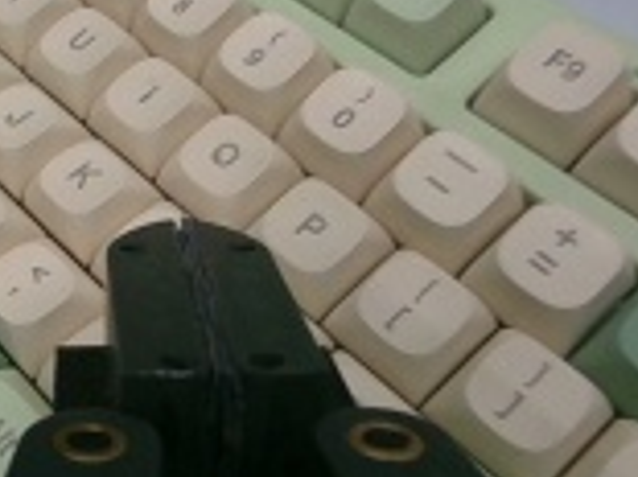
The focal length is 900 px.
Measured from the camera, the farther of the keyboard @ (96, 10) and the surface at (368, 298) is the keyboard @ (96, 10).
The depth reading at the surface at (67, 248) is 14.2 centimetres.
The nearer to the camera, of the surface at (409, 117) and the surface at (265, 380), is the surface at (265, 380).
